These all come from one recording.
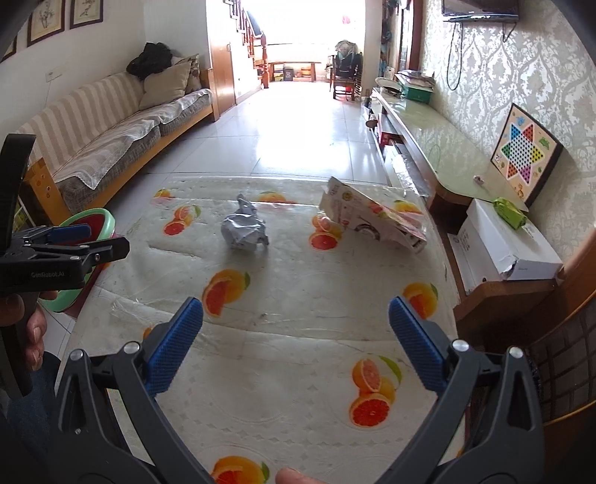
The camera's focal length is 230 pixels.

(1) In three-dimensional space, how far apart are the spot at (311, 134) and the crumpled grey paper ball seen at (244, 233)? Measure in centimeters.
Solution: 165.6 centimeters
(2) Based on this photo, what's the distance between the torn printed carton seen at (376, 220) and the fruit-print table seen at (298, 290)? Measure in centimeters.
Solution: 14.1 centimeters
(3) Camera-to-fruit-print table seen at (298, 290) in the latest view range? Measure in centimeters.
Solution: 26.9 centimeters
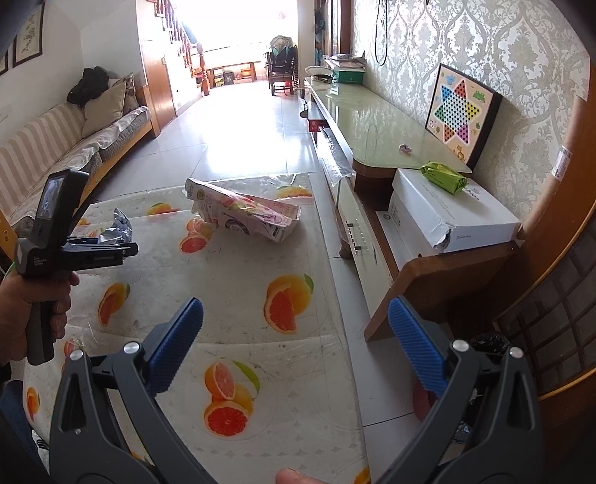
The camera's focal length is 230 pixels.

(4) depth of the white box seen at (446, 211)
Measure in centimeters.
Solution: 37.7 centimeters
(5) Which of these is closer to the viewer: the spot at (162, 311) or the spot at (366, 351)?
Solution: the spot at (162, 311)
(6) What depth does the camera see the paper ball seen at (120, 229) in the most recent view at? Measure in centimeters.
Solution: 25.4 centimeters
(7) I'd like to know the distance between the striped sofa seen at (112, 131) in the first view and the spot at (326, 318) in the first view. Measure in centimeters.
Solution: 186.2 centimeters
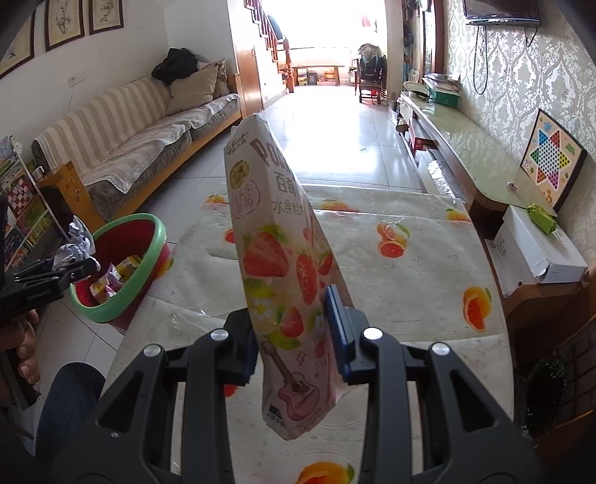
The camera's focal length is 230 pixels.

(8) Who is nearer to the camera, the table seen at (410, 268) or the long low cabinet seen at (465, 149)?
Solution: the table
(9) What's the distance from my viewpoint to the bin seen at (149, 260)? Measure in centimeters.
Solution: 29.3 centimeters
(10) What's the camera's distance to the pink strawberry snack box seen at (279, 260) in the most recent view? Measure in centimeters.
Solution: 8.4 centimeters
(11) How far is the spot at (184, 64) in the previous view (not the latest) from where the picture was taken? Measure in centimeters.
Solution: 230.0 centimeters
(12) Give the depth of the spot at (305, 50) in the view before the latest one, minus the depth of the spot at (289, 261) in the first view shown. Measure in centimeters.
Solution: 193.3 centimeters
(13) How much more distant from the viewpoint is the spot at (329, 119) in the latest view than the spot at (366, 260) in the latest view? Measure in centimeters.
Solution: 180.2 centimeters
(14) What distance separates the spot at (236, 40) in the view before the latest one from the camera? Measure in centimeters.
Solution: 311.8 centimeters
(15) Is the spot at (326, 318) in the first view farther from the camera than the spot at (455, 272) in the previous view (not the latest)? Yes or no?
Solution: no
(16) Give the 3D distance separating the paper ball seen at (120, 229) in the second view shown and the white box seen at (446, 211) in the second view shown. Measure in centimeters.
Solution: 55.8 centimeters
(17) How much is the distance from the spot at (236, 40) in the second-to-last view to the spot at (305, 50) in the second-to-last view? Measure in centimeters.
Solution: 205.3 centimeters
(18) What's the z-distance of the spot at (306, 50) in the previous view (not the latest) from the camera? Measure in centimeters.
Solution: 223.8 centimeters
